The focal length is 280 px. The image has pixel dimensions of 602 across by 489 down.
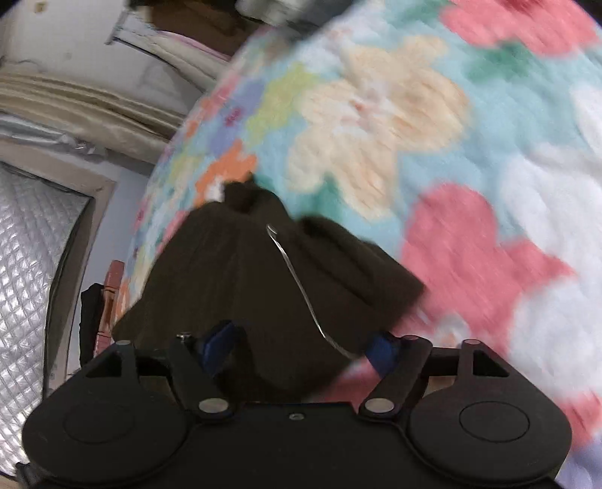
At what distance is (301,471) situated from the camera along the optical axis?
39 mm

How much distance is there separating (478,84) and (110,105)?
62.09 inches

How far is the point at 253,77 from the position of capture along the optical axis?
40.0 centimetres

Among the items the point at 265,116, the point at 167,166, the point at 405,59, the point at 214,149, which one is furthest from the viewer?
the point at 167,166

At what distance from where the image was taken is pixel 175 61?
82.7 centimetres

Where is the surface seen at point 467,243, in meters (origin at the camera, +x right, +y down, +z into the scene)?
(0.076, -0.008, 0.107)

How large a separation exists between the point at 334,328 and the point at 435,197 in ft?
0.266

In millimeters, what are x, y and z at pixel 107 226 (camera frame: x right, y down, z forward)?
(-929, -179, 1165)

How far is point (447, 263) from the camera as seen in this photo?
0.367 ft

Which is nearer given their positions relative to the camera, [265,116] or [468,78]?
[468,78]

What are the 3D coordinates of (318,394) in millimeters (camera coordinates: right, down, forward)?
(12, 65, 129)

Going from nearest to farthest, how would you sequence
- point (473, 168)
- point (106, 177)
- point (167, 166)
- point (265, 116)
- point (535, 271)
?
point (535, 271) → point (473, 168) → point (265, 116) → point (167, 166) → point (106, 177)

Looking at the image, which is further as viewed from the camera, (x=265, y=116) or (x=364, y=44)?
(x=265, y=116)

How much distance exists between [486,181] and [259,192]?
0.555ft

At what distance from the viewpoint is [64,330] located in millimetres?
854

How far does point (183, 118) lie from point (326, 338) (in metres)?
1.578

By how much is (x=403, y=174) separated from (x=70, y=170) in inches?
63.87

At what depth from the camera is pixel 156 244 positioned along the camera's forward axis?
1.682ft

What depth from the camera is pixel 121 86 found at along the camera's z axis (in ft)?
3.659

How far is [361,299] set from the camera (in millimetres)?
127

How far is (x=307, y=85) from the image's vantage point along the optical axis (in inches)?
9.80

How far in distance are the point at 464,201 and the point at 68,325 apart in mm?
1314

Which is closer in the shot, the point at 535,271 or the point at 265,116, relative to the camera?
the point at 535,271
